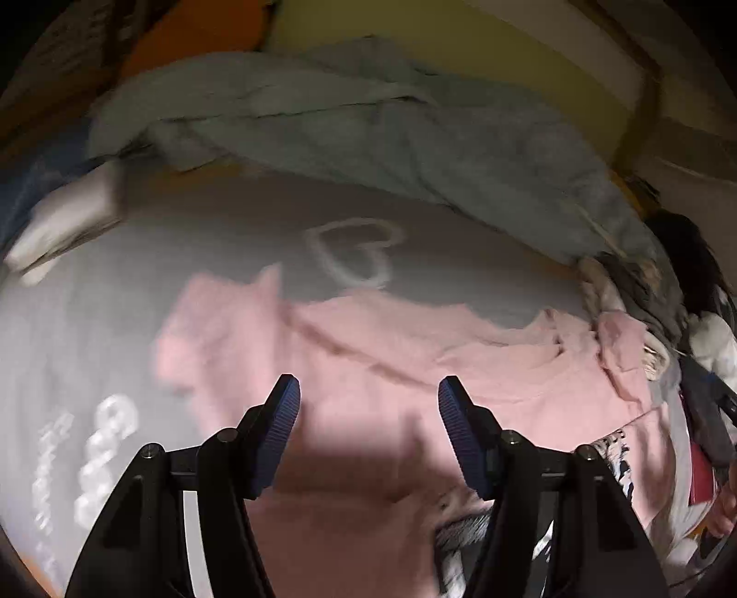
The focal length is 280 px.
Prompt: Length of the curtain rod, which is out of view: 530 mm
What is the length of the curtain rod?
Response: 530 mm

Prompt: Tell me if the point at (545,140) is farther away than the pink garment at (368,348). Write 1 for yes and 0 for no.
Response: 1

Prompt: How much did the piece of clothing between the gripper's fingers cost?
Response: The photo can't tell us what that piece of clothing cost.

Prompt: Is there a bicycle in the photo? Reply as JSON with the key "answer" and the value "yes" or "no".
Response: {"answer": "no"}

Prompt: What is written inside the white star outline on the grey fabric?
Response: It's a heart outline, not a star, with no writing inside.

